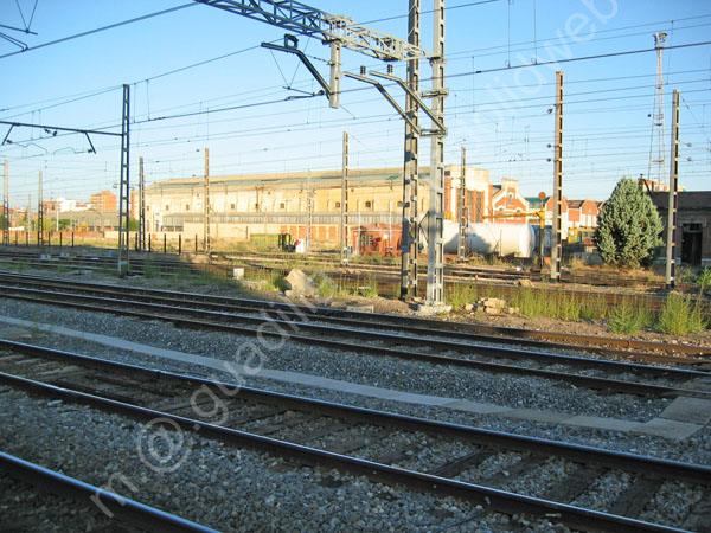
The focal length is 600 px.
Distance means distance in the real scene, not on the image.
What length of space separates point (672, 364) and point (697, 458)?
457cm

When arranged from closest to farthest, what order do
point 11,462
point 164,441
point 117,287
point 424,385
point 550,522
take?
point 550,522 → point 11,462 → point 164,441 → point 424,385 → point 117,287

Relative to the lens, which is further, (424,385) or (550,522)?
(424,385)

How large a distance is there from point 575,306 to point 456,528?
12.4 metres

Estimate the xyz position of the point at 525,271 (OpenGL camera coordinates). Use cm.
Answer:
(840, -26, -2967)

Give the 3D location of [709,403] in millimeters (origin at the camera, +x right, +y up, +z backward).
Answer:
(4550, -1761, -7727)

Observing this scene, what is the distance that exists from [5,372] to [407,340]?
679cm

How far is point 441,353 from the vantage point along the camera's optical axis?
11031 mm

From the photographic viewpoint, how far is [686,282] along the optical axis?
25.1 m

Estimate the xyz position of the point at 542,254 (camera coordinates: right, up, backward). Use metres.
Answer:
(10.07, 0.67, -32.41)

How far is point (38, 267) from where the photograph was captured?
32.5m

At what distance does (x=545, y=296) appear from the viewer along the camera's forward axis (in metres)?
17.7

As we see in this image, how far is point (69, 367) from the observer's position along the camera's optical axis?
974 cm

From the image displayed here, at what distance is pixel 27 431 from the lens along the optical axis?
648 cm

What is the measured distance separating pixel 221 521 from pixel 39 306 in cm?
1492

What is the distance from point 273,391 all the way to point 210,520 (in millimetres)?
3829

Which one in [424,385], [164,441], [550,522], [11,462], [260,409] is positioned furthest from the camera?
[424,385]

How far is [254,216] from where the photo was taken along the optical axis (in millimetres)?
78062

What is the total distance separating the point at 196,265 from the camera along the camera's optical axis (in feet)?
101

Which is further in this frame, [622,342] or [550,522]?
[622,342]

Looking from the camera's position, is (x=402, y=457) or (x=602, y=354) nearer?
(x=402, y=457)

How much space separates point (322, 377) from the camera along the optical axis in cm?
960

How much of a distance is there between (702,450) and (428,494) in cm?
319
